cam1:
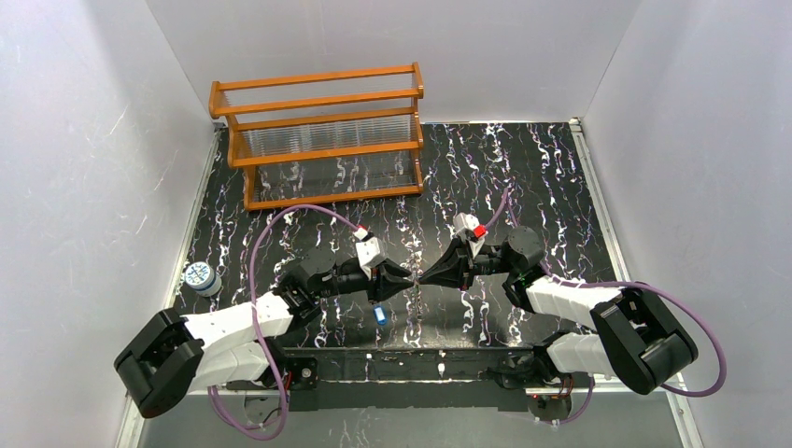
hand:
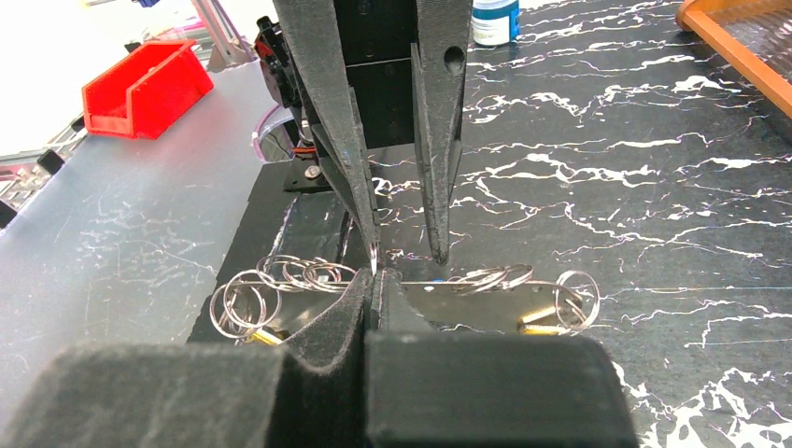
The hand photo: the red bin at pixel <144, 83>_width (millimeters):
199
